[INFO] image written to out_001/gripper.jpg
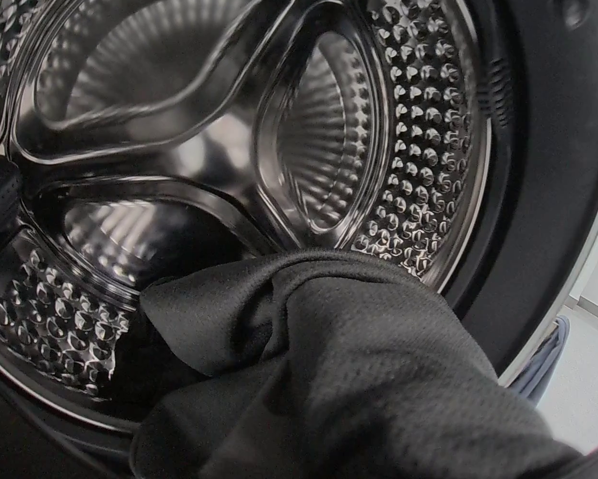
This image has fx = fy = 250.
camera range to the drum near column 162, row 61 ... 7.8 inches
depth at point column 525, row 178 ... 4.0 inches
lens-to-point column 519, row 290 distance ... 4.7 inches
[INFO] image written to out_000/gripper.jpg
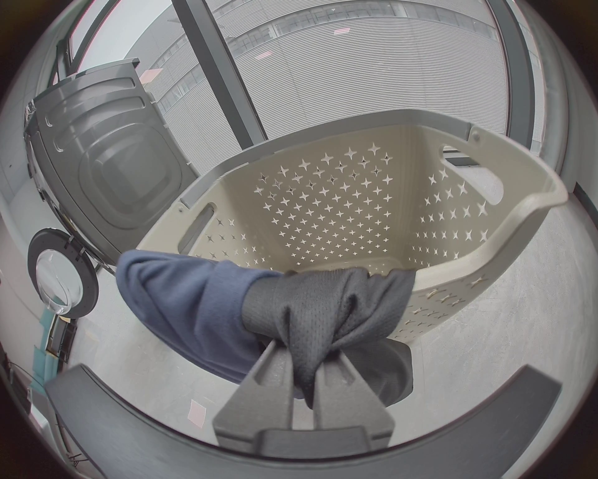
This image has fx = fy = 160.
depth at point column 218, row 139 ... 28.3 inches
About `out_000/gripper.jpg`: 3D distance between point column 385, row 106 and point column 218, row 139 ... 33.0 inches
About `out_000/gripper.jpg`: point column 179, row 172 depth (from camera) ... 16.8 inches
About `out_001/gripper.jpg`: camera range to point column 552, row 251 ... 3.8 inches
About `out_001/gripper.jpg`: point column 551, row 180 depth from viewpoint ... 3.4 inches
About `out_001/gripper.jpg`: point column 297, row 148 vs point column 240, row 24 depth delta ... 3.5 inches
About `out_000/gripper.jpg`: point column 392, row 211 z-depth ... 11.8 inches
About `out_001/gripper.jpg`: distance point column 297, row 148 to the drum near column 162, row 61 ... 7.2 inches
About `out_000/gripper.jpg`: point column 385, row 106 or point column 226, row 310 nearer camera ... point column 226, row 310
